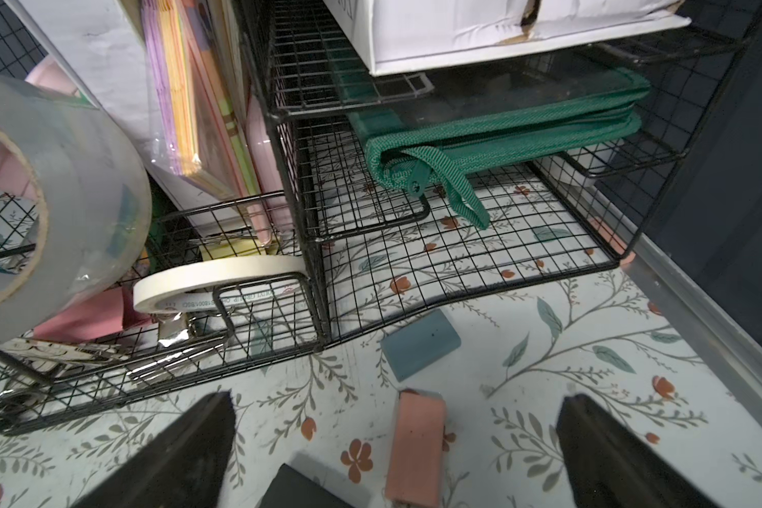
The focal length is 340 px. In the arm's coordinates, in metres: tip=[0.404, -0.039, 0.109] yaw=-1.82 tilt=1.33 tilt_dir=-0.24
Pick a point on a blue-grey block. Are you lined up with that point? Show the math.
Blue-grey block: pixel (420, 345)
Where the gripper would land if it went straight down: (407, 503)
Error right in the image ≈ 0.007 m
Error up in the image ≈ 0.072 m
Image right, in the arm's axes = (cos(yaw), sin(yaw)) = (cos(-1.82), sin(-1.82)) = (-0.247, -0.969)
Image up, in the arm's axes = (-sin(yaw), cos(yaw)) = (0.969, -0.247)
Move = error right · image right + error up · image up = 0.007 · (-0.247, -0.969) + 0.072 · (0.969, -0.247) = (0.068, -0.025) m
Target = tip + move = (0.404, -0.039) + (0.068, -0.025) = (0.472, -0.064) m
Length of the move = √(0.068² + (-0.025)²) = 0.072 m
Lined up (within 0.02 m)? 0.072 ≥ 0.02, so no
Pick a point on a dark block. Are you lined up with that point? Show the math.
Dark block: pixel (301, 498)
Where the gripper would land if it went straight down: (407, 503)
Error right in the image ≈ -0.049 m
Error up in the image ≈ 0.002 m
Image right, in the arm's axes = (cos(yaw), sin(yaw)) = (cos(-1.82), sin(-1.82)) = (-0.247, -0.969)
Image up, in the arm's axes = (-sin(yaw), cos(yaw)) = (0.969, -0.247)
Move = error right · image right + error up · image up = -0.049 · (-0.247, -0.969) + 0.002 · (0.969, -0.247) = (0.014, 0.047) m
Target = tip + move = (0.404, -0.039) + (0.014, 0.047) = (0.418, 0.008) m
Length of the move = √(0.014² + 0.047²) = 0.049 m
Lined up (within 0.02 m)? 0.049 ≥ 0.02, so no
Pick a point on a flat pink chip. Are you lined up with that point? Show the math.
Flat pink chip: pixel (415, 446)
Where the gripper would land if it went straight down: (407, 503)
Error right in the image ≈ 0.004 m
Error up in the image ≈ 0.022 m
Image right, in the arm's axes = (cos(yaw), sin(yaw)) = (cos(-1.82), sin(-1.82)) = (-0.247, -0.969)
Image up, in the arm's axes = (-sin(yaw), cos(yaw)) = (0.969, -0.247)
Move = error right · image right + error up · image up = 0.004 · (-0.247, -0.969) + 0.022 · (0.969, -0.247) = (0.020, -0.009) m
Target = tip + move = (0.404, -0.039) + (0.020, -0.009) = (0.424, -0.048) m
Length of the move = √(0.020² + (-0.009)²) = 0.022 m
Lined up (within 0.02 m)? 0.022 ≥ 0.02, so no
